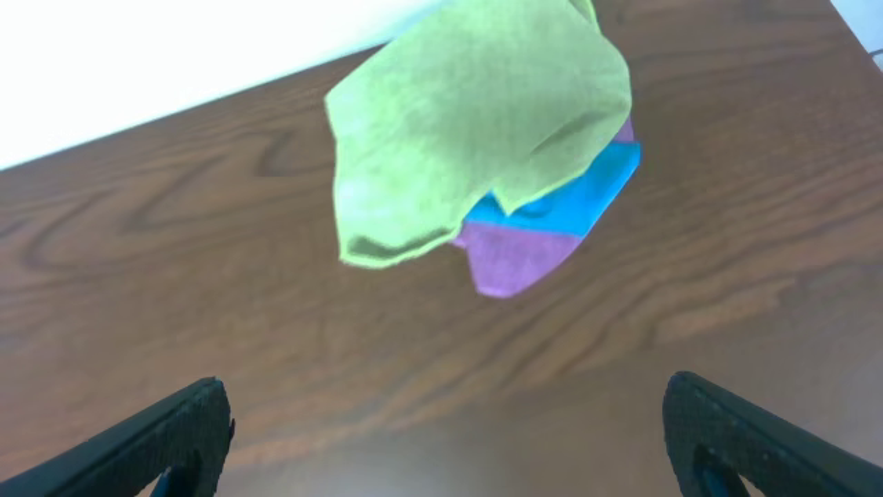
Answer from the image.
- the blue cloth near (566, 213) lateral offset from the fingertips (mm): right by 97
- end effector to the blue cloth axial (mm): 250
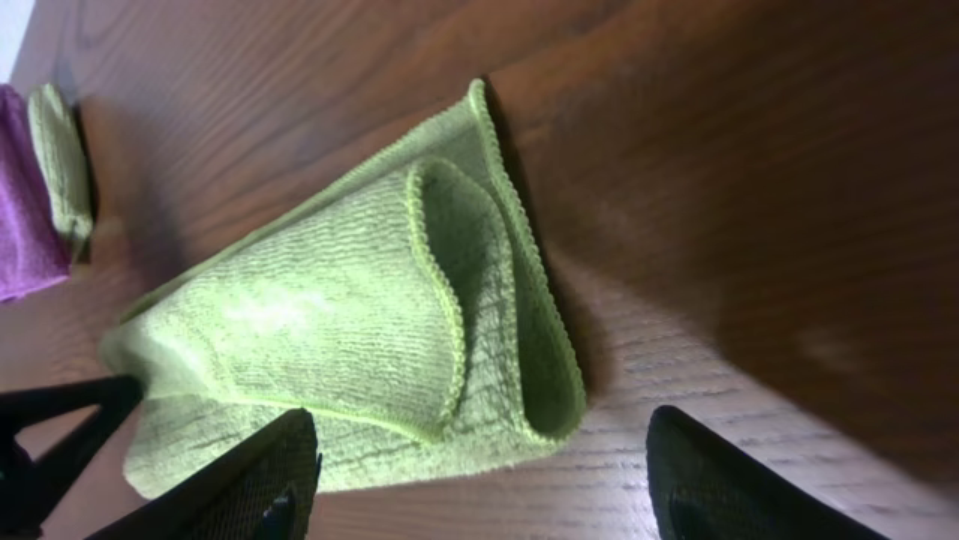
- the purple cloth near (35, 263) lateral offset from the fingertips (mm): left by 340
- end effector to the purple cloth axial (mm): 263
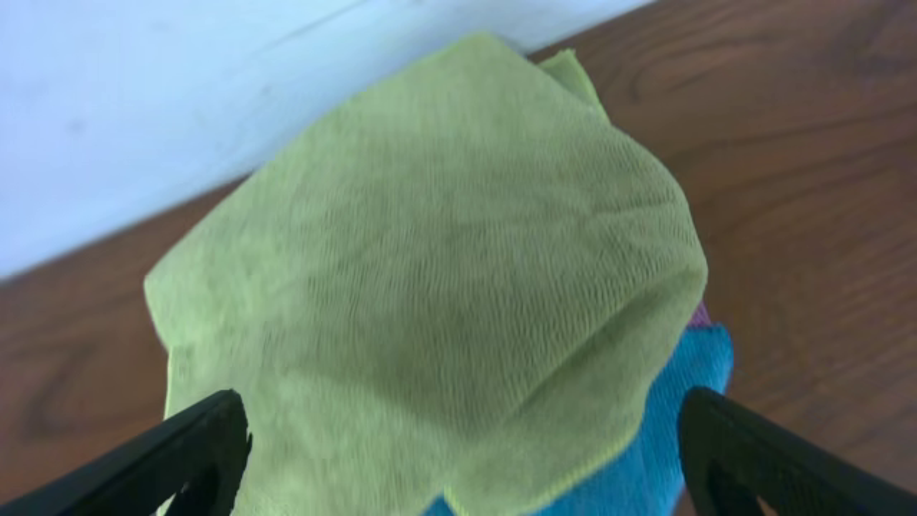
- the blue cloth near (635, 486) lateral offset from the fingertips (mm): right by 65
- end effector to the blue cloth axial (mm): 45
